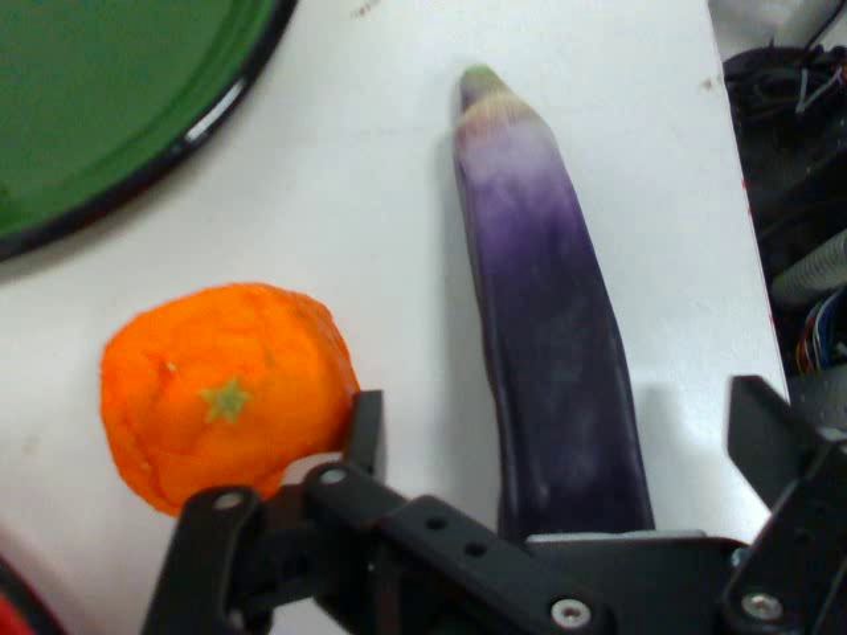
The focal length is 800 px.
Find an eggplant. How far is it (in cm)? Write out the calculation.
Pixel: (572, 466)
Endpoints: (479, 308), (606, 292)
Size in the image = √((606 − 479)² + (308 − 292)²) = 128 px
True size ≈ 3.3 cm
Depth = focal length × true size / size in the image = 800 × 3.3 / 128 = 20.6 cm
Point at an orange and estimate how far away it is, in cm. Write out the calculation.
Pixel: (228, 382)
Endpoints: (107, 433), (348, 358)
Size in the image = √((348 − 107)² + (433 − 358)²) = 252 px
True size ≈ 5.7 cm
Depth = focal length × true size / size in the image = 800 × 5.7 / 252 = 18.1 cm
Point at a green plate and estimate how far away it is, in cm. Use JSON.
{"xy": [115, 86], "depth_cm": 23.3}
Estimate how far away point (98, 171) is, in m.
0.217
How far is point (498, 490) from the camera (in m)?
0.217
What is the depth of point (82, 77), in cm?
23.5
